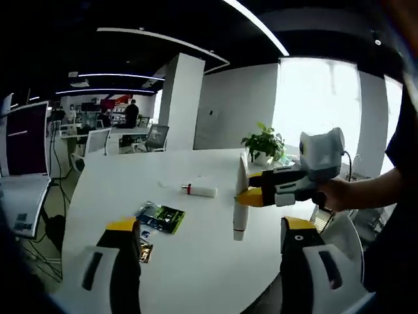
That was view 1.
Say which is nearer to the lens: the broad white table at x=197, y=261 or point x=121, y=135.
The closer one is the broad white table at x=197, y=261.
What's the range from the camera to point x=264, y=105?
Depth: 2.59 meters.
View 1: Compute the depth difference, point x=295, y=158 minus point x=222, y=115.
-1.93 meters, approximately.
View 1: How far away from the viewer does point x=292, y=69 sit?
About 1.99 meters from the camera.
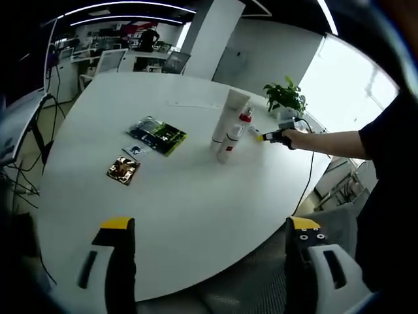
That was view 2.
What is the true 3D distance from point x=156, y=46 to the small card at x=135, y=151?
Roughly 4.00 meters in a straight line.
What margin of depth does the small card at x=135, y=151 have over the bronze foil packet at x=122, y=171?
The gap is 0.05 meters.
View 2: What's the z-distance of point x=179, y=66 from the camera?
About 1.73 meters from the camera.
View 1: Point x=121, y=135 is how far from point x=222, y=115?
2.49 meters
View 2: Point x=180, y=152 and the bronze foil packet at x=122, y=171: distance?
0.16 meters or so.
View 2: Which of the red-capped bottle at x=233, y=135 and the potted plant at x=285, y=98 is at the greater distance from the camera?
The potted plant is the more distant one.
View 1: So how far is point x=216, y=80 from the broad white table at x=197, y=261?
That's roughly 4.13 meters.
